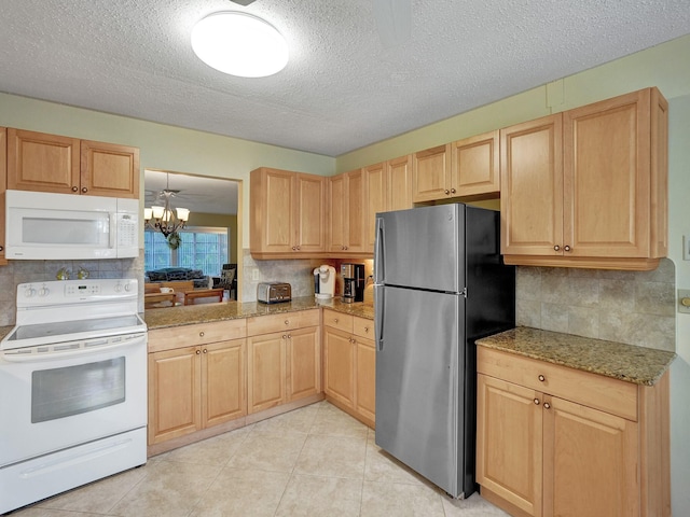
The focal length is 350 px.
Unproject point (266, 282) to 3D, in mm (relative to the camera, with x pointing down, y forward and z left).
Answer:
(239, 3459, 769)

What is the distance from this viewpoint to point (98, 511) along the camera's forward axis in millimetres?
1904

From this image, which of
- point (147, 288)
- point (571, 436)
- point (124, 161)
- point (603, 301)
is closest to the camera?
point (571, 436)

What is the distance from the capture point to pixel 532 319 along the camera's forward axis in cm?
228

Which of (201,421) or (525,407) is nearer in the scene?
(525,407)

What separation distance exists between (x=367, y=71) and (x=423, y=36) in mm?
430

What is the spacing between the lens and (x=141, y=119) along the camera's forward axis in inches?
111

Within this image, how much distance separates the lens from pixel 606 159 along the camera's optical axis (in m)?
1.72

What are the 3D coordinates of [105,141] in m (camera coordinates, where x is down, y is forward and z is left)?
(-0.89, 2.68, 1.82)

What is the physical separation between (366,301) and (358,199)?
0.94m

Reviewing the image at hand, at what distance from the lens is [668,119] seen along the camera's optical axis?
1.76 m

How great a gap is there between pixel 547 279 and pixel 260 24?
213 centimetres

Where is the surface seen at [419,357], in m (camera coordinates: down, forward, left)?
(0.60, 2.14, -0.46)

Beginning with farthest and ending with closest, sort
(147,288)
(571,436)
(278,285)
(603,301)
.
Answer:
(147,288) > (278,285) > (603,301) > (571,436)

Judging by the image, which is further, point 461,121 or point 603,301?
point 461,121

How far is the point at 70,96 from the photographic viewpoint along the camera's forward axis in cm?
238

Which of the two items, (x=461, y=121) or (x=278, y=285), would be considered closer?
(x=461, y=121)

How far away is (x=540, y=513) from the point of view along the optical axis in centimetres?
172

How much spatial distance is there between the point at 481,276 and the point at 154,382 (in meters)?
2.24

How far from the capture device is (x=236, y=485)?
2.12m

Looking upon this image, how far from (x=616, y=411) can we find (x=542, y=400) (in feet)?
0.96

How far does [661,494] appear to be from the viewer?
5.43 feet

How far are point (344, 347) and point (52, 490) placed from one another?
6.57ft
